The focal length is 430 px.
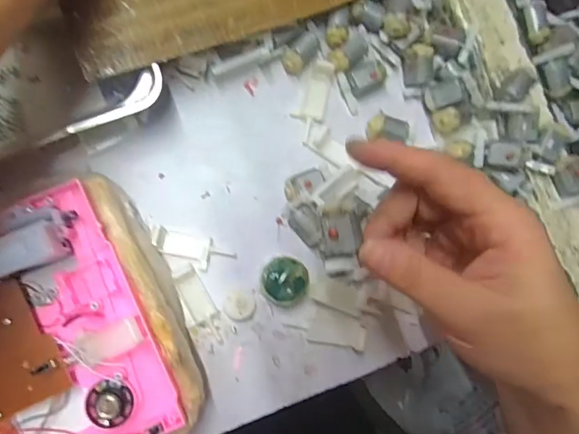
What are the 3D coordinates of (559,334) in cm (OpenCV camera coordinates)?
(11.2, 4.9, 18.6)

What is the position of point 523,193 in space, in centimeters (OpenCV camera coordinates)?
(16.9, -1.7, 32.3)

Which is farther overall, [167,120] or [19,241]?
[167,120]

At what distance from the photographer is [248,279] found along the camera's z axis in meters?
0.305

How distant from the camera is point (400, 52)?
0.327m

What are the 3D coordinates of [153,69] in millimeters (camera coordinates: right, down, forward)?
(-87, -94, 268)

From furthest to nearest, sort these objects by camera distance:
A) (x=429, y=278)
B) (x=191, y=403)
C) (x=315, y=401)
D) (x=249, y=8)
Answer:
(x=315, y=401)
(x=249, y=8)
(x=191, y=403)
(x=429, y=278)

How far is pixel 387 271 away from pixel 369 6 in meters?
0.215

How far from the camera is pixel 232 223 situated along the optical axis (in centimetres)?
30.7

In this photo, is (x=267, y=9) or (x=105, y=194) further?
(x=267, y=9)

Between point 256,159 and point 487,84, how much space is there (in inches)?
7.22

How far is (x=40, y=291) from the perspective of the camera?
252 mm

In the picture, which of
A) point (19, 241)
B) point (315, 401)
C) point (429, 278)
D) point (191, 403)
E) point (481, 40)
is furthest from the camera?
point (315, 401)

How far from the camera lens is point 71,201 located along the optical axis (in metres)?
0.260

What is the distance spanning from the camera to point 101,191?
0.260m

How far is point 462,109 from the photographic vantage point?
1.062ft

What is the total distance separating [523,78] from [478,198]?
17.7 centimetres

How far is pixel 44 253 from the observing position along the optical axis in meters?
0.229

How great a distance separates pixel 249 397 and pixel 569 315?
201 mm

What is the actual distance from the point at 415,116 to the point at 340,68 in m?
0.070

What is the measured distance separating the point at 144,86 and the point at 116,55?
2.4cm

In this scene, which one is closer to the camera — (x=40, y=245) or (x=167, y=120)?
(x=40, y=245)

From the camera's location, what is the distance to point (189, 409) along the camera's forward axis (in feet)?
0.840
